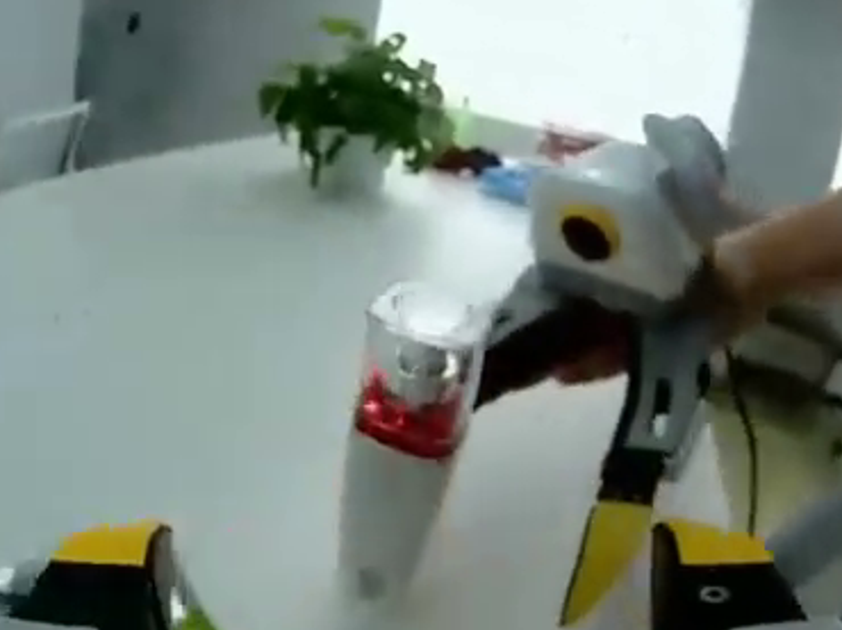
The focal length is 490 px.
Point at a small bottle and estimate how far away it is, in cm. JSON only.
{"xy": [424, 335], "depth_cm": 14.7}
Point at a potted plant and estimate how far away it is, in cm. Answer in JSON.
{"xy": [367, 108], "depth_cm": 78.6}
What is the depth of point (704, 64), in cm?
178.7
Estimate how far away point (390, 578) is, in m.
0.198
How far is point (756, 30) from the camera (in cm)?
158.3
